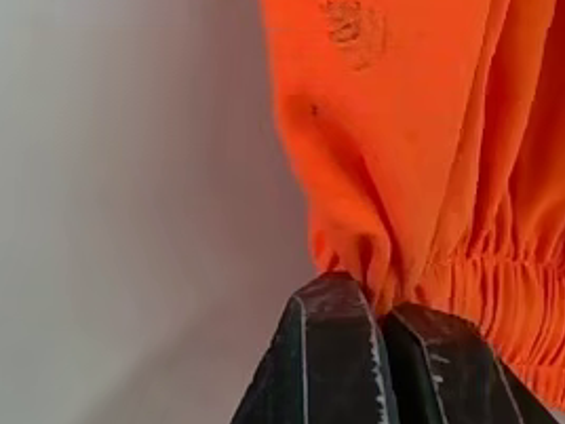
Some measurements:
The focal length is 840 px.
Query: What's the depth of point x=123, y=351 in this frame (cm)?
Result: 10.5 cm.
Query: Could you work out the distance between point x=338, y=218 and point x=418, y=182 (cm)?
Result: 1.1 cm.
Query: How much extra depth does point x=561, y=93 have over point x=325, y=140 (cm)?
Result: 2.5 cm.
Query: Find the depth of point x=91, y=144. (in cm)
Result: 10.4 cm.
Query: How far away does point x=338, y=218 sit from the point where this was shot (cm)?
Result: 9.0 cm.
